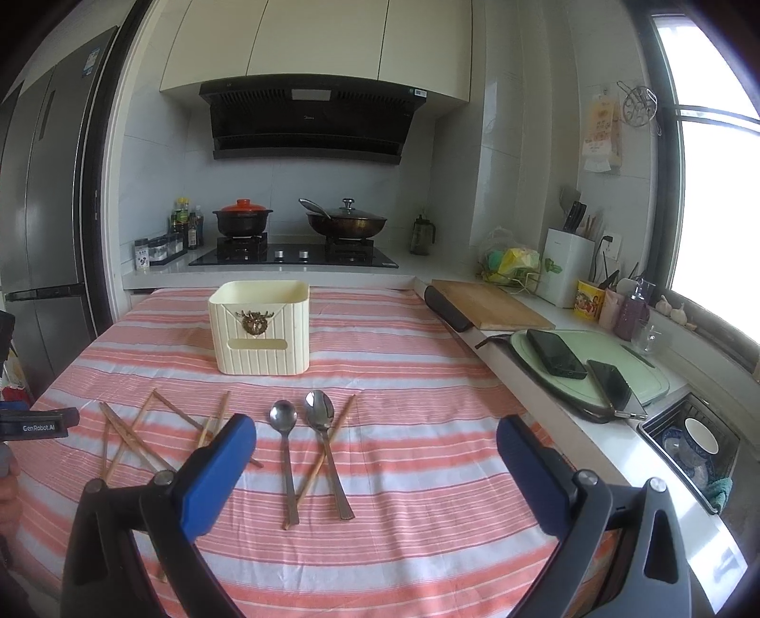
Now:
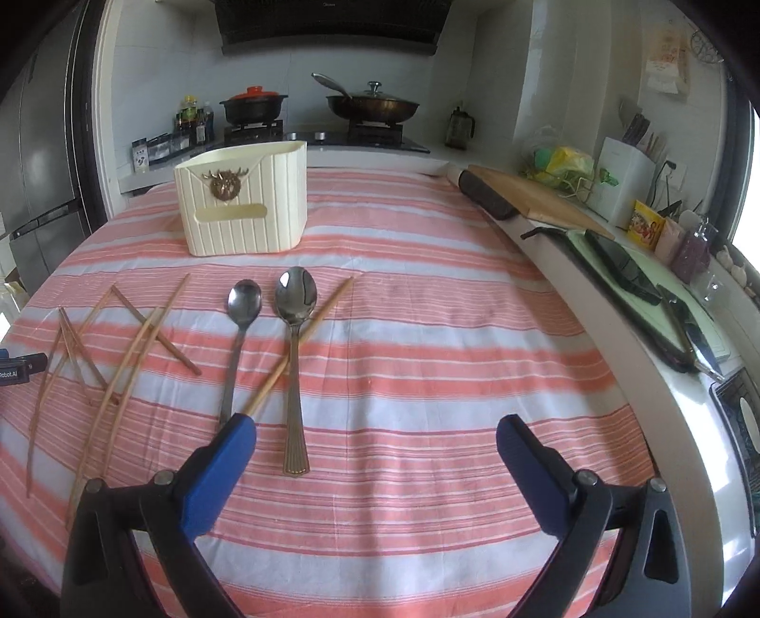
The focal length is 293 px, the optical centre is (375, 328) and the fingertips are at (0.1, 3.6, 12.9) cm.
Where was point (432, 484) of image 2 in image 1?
[428, 518]
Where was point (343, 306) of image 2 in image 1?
[352, 416]
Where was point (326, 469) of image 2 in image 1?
[363, 516]
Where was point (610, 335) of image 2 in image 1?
[544, 412]
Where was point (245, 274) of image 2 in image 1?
[274, 393]
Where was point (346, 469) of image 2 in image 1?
[375, 515]
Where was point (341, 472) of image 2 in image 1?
[372, 517]
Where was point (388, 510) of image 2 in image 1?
[405, 534]
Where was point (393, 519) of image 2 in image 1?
[409, 538]
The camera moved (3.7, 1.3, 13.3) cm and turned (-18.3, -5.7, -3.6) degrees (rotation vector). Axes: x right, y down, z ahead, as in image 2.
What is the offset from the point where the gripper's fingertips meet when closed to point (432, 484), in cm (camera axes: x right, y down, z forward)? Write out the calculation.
Match in image 1: (428, 518)
Lens distortion: too large to triangulate
Estimated depth ≈ 16.4 cm
Right of the camera ≈ 3.6 cm
Down from the camera ≈ 9.8 cm
Offset = (right, down, depth) - fingertips = (3.6, 9.8, 16.4) - (0.1, 3.6, 12.9) = (3.5, 6.2, 3.5) cm
If I closed now, would that point be between the fingertips? no
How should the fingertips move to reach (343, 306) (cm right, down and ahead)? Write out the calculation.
Match in image 1: (352, 416)
Lens distortion: small
Corrected for the turn = (352, 416) rotated by (18.3, 5.7, 3.6) degrees = (379, 319)
Shift in x = 379 - 343 = 36 px
Pixels from centre = 379 - 375 = 4 px
Depth = (focal length × move right - pixels from centre × move ahead) / shift = (293 × 3.7 - 4 × 13.3) / 36 = (1084.1 - 53.2) / 36 = 1030.9 / 36 = 28.6 cm
Right of the camera = (x - centre x) × depth / focal length = (343 - 375) × 28.6 / 293 = -3.1 cm
Down from the camera = (y - centre y) × depth / focal length = (306 - 328) × 28.6 / 293 = -2.1 cm
Offset = (right, down, depth) - fingertips = (-3.1, -2.1, 28.6) - (0.1, 3.6, 12.9) = (-3.2, -5.7, 15.7) cm
If I closed now, would that point be between the fingertips? no
